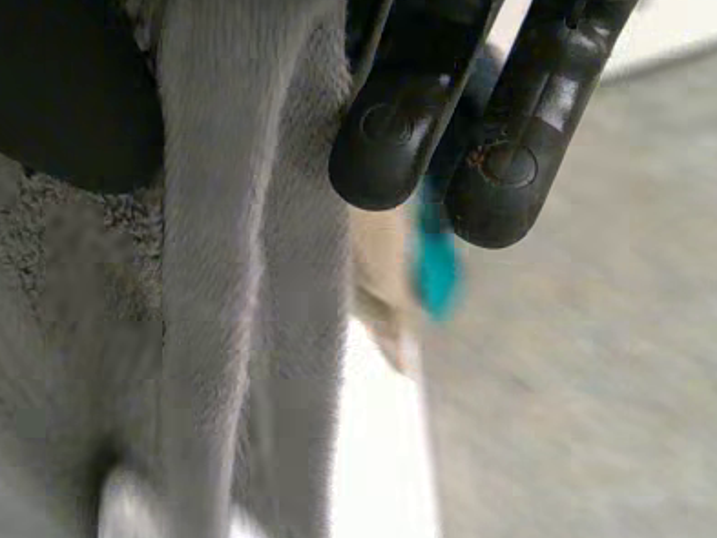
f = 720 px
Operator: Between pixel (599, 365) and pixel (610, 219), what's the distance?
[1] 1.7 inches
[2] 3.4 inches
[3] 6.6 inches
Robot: 3
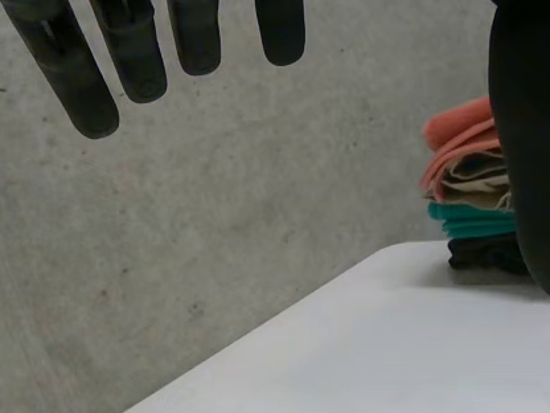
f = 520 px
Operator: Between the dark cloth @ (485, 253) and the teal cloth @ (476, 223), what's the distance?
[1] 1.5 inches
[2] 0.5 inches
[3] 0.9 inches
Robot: 1
